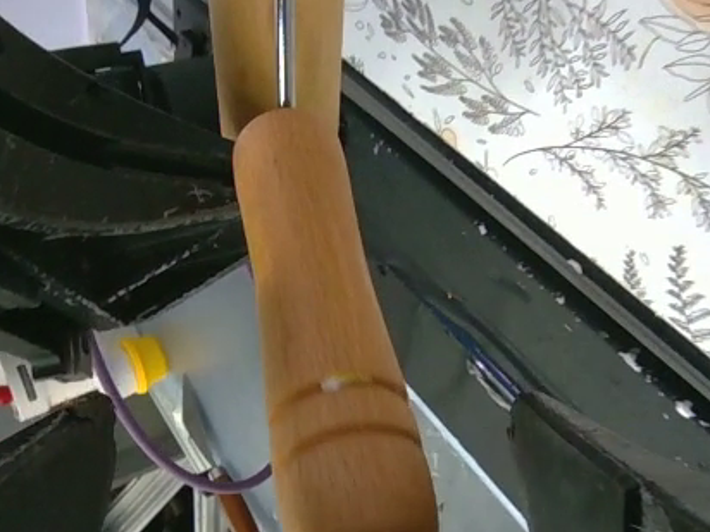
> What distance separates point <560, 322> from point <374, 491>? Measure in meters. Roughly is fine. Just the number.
0.21
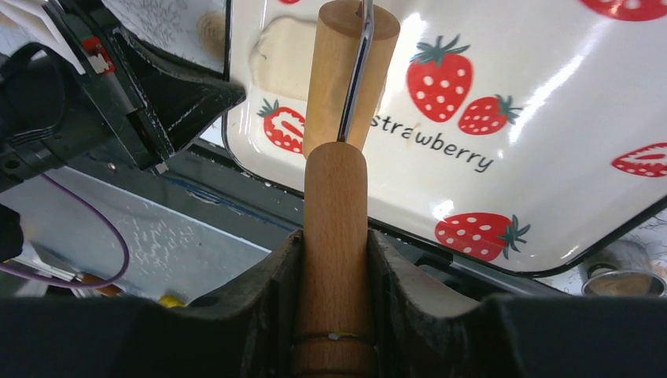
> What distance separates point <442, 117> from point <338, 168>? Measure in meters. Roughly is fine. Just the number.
0.16
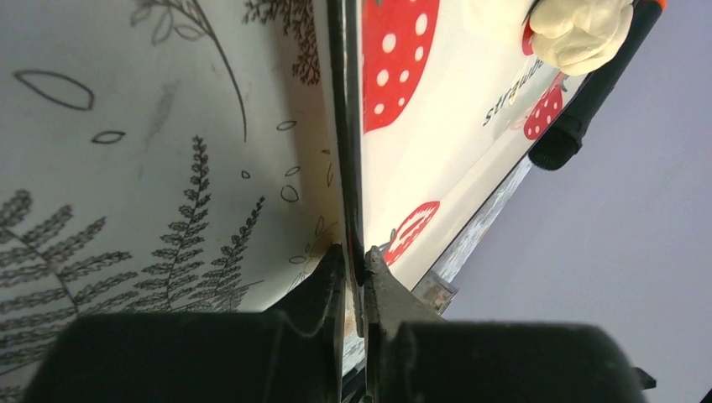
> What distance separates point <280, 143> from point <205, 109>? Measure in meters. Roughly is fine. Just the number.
0.02
